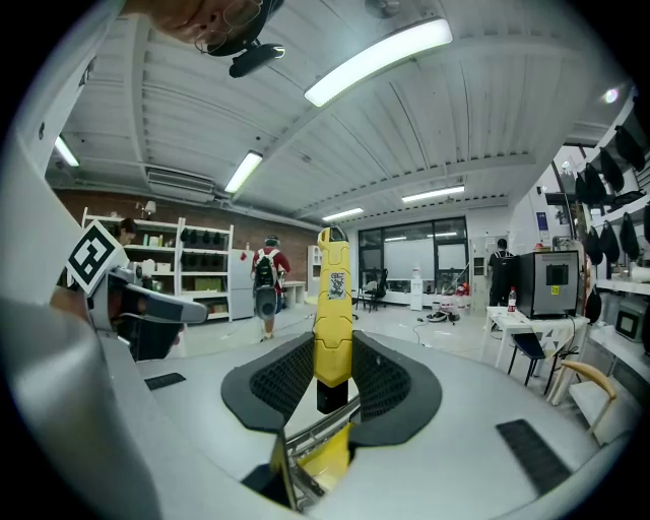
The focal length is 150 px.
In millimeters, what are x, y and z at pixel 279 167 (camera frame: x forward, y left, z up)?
(2375, 913, 1613)

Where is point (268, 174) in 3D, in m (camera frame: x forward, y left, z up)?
(2.542, 1.187, 1.594)

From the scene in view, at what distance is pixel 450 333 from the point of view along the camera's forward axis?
206.8cm

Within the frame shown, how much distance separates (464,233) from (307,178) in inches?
162.16

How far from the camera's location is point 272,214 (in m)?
3.77

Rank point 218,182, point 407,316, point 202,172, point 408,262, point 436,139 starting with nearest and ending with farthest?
1. point 436,139
2. point 202,172
3. point 218,182
4. point 407,316
5. point 408,262

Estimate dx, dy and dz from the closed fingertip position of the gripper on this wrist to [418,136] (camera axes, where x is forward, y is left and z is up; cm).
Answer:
(146.7, -117.6, 170.6)

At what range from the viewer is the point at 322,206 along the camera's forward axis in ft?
12.65

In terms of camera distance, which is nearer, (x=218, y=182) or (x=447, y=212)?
(x=218, y=182)

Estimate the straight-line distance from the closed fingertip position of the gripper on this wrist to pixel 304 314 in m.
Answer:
3.72

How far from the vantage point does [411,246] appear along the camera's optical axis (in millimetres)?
4312

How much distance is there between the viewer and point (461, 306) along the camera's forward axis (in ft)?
9.45

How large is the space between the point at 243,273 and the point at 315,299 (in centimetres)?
190.2

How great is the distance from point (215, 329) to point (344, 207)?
4.15 meters

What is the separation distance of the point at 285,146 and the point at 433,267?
440.3cm

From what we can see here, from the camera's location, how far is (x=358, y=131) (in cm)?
164.0

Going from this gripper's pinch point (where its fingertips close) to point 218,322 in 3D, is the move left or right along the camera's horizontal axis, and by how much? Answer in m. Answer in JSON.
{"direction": "left", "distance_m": 2.261}

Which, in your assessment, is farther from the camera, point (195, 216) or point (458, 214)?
point (458, 214)

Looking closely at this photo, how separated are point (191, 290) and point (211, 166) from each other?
2.36m

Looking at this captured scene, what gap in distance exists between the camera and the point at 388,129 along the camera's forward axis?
61.00 inches

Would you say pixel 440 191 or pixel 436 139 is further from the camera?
pixel 440 191

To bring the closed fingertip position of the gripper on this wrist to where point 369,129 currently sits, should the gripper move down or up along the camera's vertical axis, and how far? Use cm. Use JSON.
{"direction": "up", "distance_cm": 171.1}

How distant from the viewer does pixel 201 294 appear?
2.40 m

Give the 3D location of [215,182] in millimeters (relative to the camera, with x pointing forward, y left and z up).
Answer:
(2502, 2373, 1572)

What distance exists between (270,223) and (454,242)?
201.28 inches

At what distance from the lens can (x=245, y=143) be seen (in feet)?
5.62

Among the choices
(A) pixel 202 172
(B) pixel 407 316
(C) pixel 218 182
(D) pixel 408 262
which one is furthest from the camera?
(D) pixel 408 262
